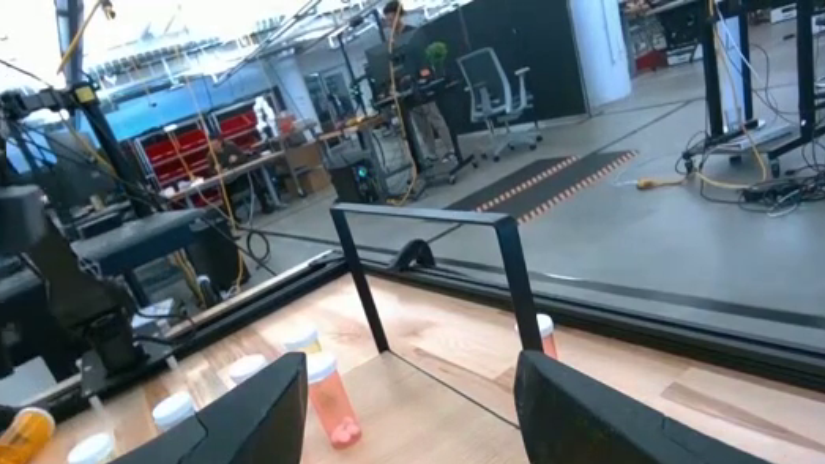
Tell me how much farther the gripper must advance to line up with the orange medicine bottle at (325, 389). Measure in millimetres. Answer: 206
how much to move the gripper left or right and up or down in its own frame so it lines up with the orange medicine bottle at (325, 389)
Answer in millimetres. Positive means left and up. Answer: 38, -132
